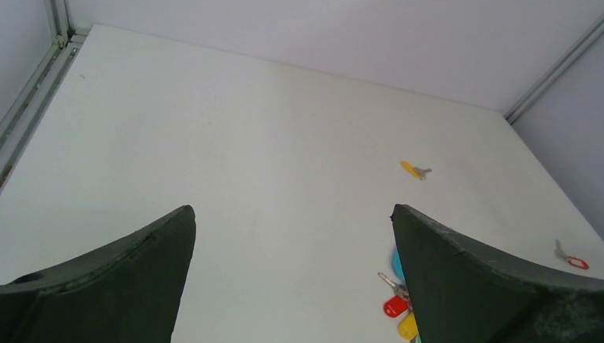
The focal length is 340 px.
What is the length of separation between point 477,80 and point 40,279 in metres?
1.030

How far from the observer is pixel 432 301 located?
4.26 inches

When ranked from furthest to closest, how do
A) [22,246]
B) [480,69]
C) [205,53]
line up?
[480,69]
[205,53]
[22,246]

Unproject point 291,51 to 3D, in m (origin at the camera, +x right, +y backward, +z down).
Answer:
(-0.023, -0.769, -0.273)

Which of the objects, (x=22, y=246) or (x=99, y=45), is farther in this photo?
(x=99, y=45)

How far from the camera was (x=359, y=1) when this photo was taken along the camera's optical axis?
70.1cm

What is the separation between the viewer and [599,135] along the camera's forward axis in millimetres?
819

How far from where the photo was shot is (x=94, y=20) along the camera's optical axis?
652 millimetres

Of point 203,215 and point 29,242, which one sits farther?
point 203,215

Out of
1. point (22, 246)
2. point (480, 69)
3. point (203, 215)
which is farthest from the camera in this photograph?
point (480, 69)

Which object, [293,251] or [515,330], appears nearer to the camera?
[515,330]

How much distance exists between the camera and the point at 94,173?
447mm

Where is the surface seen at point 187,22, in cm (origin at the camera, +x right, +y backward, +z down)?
(-23.4, -68.3, -30.4)

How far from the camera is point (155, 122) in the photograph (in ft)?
1.775

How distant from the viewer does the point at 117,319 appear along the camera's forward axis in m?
0.084

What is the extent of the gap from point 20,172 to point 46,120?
96 millimetres

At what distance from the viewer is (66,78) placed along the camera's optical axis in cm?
53.9

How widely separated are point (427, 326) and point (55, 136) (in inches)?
20.95

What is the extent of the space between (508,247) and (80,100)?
77.9cm

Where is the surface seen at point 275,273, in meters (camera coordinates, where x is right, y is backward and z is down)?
(-0.035, -0.439, 0.133)

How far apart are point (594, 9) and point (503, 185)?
480 millimetres

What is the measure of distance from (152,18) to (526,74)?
94.9 cm

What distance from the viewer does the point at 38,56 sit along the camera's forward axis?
577 mm
